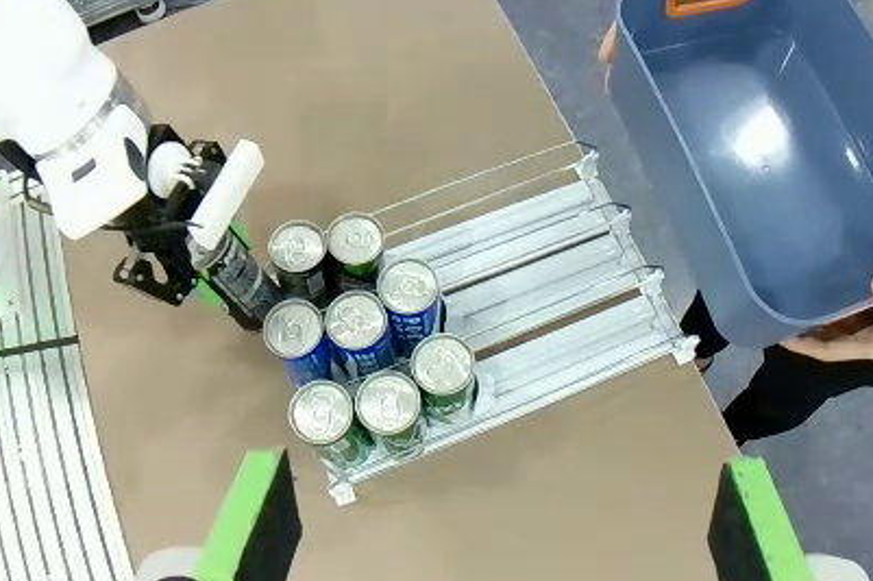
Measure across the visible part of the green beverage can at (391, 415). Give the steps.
Physical size ≈ 5.0 cm
Opposite edges: (372, 435), (416, 390)
Apparent size = √((416 − 372)² + (435 − 390)²) = 63 px
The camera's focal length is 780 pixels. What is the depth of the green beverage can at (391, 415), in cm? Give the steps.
Depth = focal length × physical size ÷ apparent size = 780 × 5.0 ÷ 63 = 61.9 cm
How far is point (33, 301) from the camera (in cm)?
92.4
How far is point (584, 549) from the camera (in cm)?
69.2
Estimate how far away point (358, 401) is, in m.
0.605
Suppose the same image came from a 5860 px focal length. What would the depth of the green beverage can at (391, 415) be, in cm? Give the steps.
Depth = focal length × physical size ÷ apparent size = 5860 × 5.0 ÷ 63 = 465.1 cm
